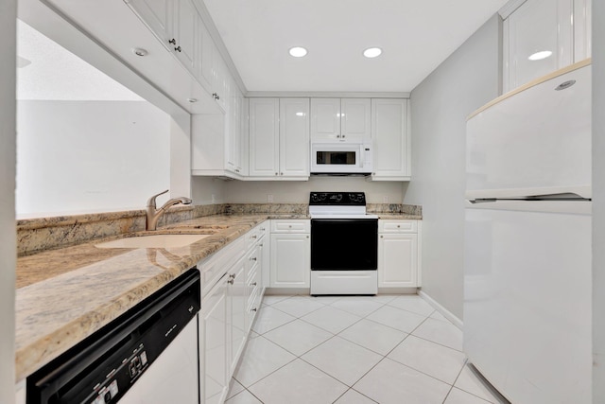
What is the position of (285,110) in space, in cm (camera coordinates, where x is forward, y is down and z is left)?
(315, -113, 22)

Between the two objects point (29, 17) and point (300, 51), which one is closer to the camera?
point (29, 17)

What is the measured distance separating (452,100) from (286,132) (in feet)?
5.80

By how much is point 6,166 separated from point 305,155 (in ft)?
9.65

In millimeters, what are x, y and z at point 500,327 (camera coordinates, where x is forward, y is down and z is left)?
(1298, 641, -1010)

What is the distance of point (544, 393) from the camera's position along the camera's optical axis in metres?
1.06

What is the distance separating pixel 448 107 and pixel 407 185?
1.14 meters

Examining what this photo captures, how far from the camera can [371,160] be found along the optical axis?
10.1 ft

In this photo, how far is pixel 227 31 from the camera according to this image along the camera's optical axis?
78.2 inches

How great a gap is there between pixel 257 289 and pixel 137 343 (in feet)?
5.90

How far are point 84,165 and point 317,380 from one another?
2670 mm

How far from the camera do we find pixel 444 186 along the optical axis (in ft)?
7.72

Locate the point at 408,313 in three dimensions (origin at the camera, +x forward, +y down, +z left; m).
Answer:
(2.42, 1.06, -1.01)

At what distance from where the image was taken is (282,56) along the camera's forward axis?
233 cm

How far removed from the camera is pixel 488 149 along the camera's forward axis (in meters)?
1.40

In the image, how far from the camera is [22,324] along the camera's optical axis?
39 centimetres

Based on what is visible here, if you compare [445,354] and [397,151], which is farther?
[397,151]

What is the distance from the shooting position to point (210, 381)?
1.04 m

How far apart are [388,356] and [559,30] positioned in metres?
2.18

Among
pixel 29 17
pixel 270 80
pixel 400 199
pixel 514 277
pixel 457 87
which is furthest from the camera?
pixel 400 199

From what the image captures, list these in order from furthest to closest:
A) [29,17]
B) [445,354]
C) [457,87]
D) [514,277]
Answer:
1. [457,87]
2. [445,354]
3. [514,277]
4. [29,17]

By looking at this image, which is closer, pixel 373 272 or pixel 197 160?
pixel 197 160

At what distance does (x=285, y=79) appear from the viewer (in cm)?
279
